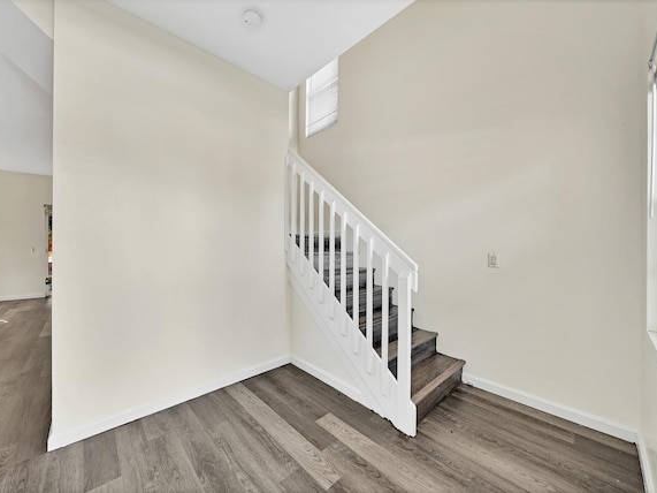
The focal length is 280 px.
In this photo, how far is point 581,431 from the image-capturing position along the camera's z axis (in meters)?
1.90

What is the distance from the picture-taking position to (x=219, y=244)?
7.51ft

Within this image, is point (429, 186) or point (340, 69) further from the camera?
point (340, 69)

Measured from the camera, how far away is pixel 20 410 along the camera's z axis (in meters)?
1.88

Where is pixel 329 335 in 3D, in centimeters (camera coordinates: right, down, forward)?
(0, 77, 241)

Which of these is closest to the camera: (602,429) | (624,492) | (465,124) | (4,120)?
(624,492)

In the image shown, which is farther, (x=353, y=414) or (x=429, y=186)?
(x=429, y=186)

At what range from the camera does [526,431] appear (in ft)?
6.16

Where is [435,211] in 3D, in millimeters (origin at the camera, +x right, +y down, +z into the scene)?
(984, -326, 2650)

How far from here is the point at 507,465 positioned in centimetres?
158

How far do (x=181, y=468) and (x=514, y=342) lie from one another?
241cm

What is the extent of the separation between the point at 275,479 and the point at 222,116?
8.31ft

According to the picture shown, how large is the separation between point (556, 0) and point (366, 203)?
2072 mm

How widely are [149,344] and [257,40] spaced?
2.37 meters

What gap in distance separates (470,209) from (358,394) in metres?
1.78

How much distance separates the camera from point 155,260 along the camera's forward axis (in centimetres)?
196

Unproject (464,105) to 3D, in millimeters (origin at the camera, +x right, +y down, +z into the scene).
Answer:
(1170, -1226, 2490)

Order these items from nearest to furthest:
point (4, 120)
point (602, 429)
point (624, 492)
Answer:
point (624, 492) → point (602, 429) → point (4, 120)

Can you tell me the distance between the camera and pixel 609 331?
1.90 m

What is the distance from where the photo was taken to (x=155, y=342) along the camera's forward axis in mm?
1955

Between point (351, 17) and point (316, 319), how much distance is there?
2304 mm

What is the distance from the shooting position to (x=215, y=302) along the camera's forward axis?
227 cm

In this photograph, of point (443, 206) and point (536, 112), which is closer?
point (536, 112)
